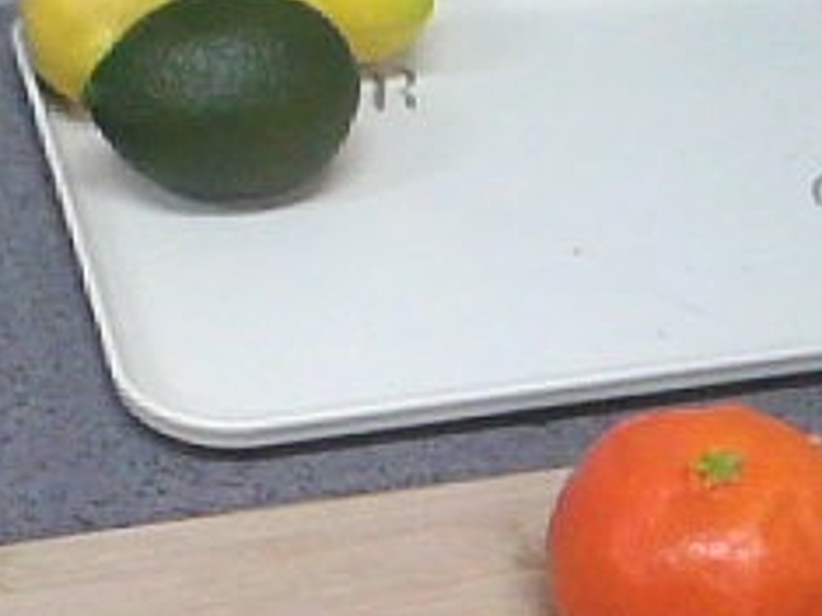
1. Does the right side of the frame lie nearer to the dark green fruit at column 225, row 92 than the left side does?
no
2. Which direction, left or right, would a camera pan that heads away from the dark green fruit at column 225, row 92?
right
